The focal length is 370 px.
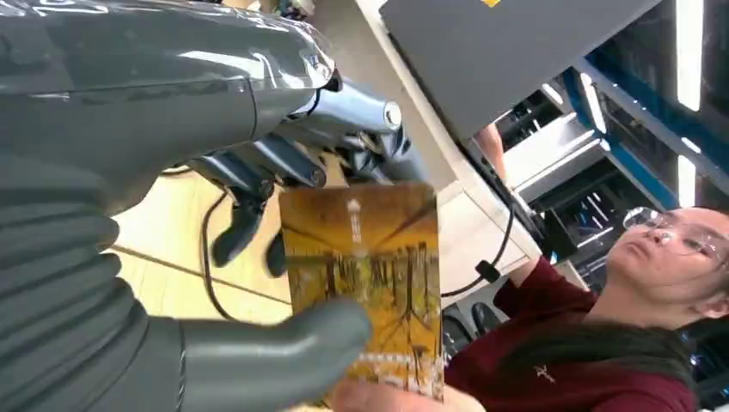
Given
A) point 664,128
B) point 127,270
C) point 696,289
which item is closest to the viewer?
point 127,270

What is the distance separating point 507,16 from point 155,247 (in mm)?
431

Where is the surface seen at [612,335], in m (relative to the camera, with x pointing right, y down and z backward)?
(0.392, 0.207, -0.592)

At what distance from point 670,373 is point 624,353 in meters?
0.057

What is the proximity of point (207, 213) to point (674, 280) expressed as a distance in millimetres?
689

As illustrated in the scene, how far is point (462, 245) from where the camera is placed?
0.411m

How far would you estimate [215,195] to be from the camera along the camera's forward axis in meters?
0.436

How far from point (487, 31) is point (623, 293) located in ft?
1.654

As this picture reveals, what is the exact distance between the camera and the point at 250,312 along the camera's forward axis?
0.371 meters

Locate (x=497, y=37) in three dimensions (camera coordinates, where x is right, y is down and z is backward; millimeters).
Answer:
(138, -186, -398)

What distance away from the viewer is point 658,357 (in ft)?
1.800

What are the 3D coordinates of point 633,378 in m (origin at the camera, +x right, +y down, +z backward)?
(0.378, 0.246, -0.524)

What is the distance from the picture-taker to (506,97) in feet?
1.154

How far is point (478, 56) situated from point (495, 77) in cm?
4.6

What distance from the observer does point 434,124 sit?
1.349 ft

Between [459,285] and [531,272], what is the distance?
15.34 inches

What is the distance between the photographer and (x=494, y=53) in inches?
15.31

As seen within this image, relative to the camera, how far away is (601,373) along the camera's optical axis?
547 millimetres

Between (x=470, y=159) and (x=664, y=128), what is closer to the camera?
(x=470, y=159)

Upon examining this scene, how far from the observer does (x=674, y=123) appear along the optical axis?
10.280 feet

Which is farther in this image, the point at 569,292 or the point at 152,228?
the point at 569,292

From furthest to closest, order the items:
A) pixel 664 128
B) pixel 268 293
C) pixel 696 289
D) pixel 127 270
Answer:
pixel 664 128, pixel 696 289, pixel 268 293, pixel 127 270
